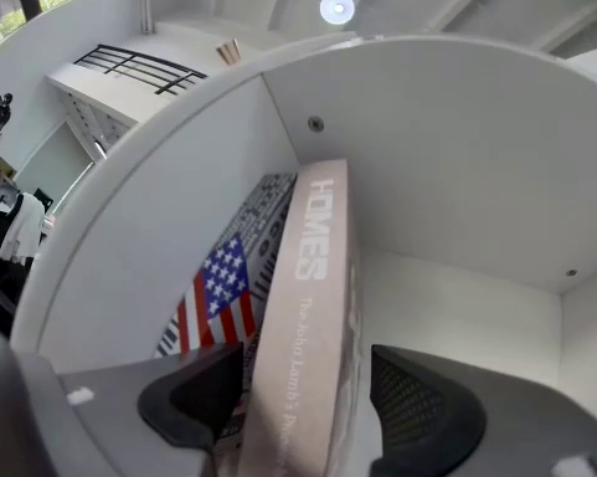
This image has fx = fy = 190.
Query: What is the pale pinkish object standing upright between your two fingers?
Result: It is a book with the word 'HOMES' on its spine.
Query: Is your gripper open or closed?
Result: It is open.
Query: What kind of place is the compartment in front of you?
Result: It is a white shelf compartment with a curved front edge, inside a bright room with a high white ceiling.
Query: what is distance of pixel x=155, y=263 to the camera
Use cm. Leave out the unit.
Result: 9.4
